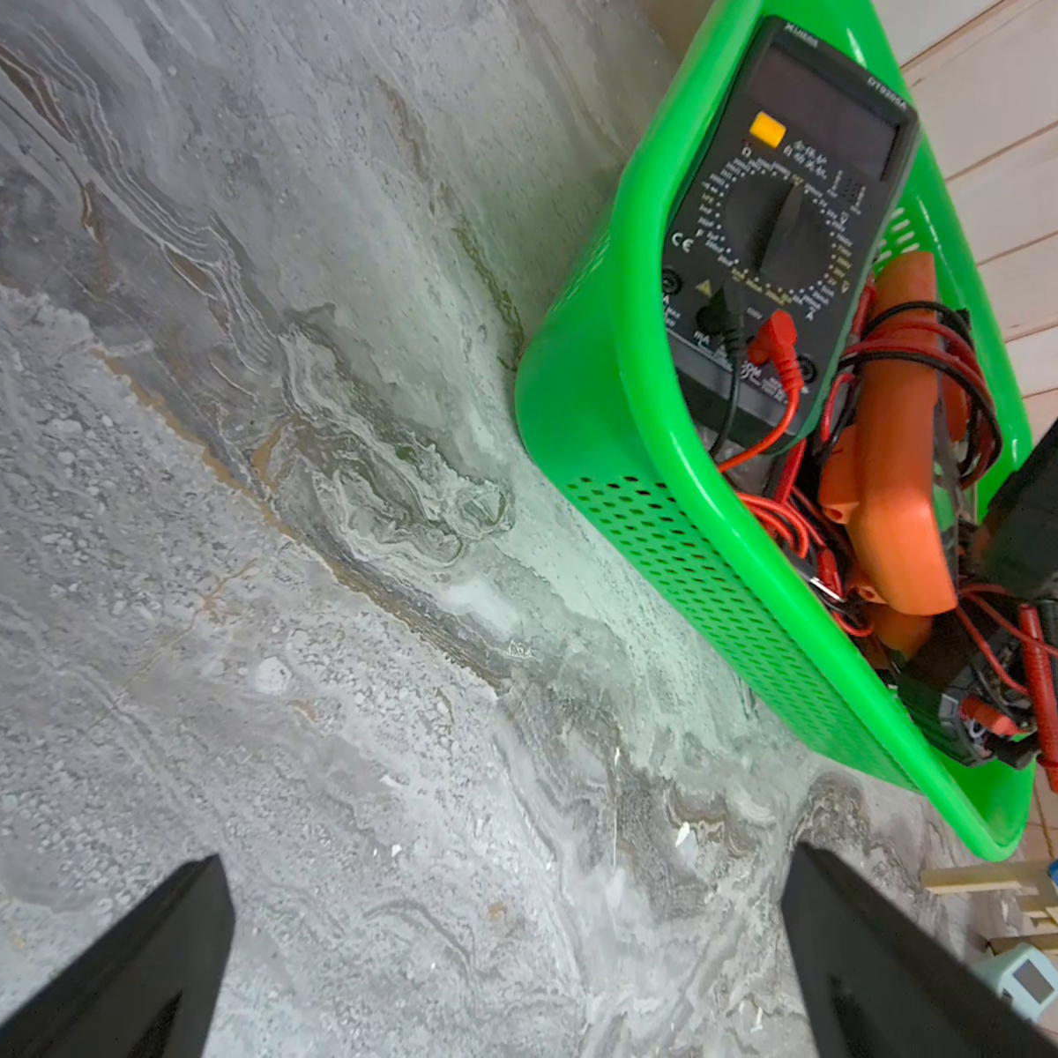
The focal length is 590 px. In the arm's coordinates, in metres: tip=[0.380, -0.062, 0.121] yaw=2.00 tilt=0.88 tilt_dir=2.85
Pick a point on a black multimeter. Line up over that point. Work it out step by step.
Black multimeter: at (800, 170)
Spot straight below the gripper: (285, 766)
Gap right in the picture ≈ 0.146 m
Gap up in the picture ≈ 0.197 m
Picture right, in the arm's axes = (cos(yaw), sin(yaw)) = (cos(2.00), sin(2.00)) = (-0.416, 0.909)
Picture up, in the arm's axes = (-sin(yaw), cos(yaw)) = (-0.909, -0.416)
Move = gap right · picture right + gap up · picture up = 0.146 · (-0.416, 0.909) + 0.197 · (-0.909, -0.416) = (-0.240, 0.051) m
New position = tip + move = (0.380, -0.062) + (-0.240, 0.051) = (0.140, -0.011) m
Length of the move = √((-0.240)² + 0.051²) = 0.245 m
Lined up already (within 0.02 m)? 0.245 ≥ 0.02, so no
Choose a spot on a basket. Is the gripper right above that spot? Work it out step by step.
Basket: at (613, 443)
Spot straight below the gripper: (285, 766)
Gap right in the picture ≈ 0.078 m
Gap up in the picture ≈ 0.094 m
Picture right, in the arm's axes = (cos(yaw), sin(yaw)) = (cos(2.00), sin(2.00)) = (-0.416, 0.909)
Picture up, in the arm's axes = (-sin(yaw), cos(yaw)) = (-0.909, -0.416)
Move = gap right · picture right + gap up · picture up = 0.078 · (-0.416, 0.909) + 0.094 · (-0.909, -0.416) = (-0.118, 0.032) m
New position = tip + move = (0.380, -0.062) + (-0.118, 0.032) = (0.262, -0.030) m
Length of the move = √((-0.118)² + 0.032²) = 0.122 m
Lined up (within 0.02 m)? 0.122 ≥ 0.02, so no
